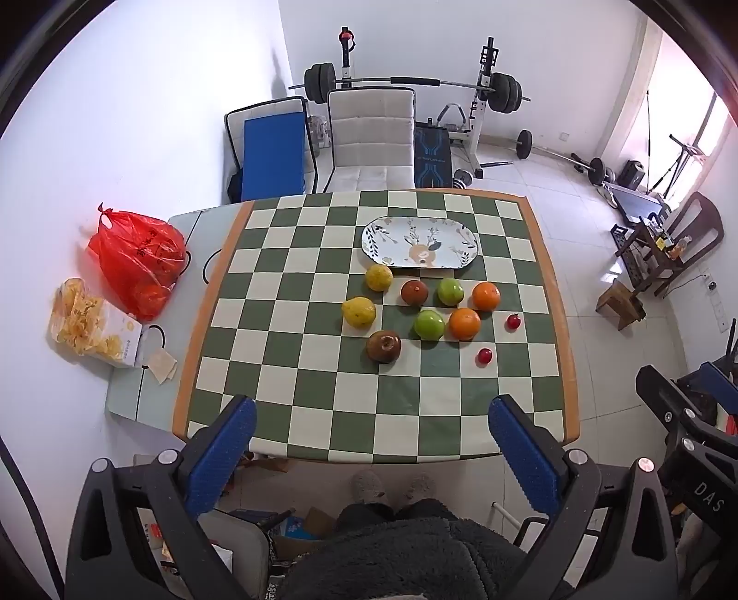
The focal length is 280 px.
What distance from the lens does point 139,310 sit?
1.900 feet

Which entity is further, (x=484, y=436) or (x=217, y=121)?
(x=217, y=121)

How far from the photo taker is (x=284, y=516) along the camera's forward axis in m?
0.90

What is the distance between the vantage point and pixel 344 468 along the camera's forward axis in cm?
106.8

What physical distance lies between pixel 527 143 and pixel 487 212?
1.97 metres

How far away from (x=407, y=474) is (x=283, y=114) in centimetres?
166.7

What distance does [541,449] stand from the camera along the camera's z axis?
0.241 feet

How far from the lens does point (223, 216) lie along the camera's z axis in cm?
76.1

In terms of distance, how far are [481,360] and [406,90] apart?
1.16 m

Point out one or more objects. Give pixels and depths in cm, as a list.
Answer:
- checkered table (276, 369): 54.5 cm
- red plastic bag (133, 263): 51.6 cm
- white chair (371, 134): 115.7 cm
- oval patterned plate (392, 231): 68.2 cm

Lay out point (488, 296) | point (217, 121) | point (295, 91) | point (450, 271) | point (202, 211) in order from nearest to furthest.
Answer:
point (488, 296), point (450, 271), point (202, 211), point (217, 121), point (295, 91)

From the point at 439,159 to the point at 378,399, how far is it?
1772 mm

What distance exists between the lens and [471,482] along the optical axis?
1.01 m

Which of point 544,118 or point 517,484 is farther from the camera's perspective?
point 544,118

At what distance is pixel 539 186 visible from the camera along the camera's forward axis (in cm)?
188.5

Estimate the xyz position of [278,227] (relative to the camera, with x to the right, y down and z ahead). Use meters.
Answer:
(-0.252, -0.235, 0.719)

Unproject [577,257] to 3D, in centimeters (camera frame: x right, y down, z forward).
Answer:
(142.7, -38.8, 154.6)

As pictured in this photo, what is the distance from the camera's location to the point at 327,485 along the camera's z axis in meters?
1.04
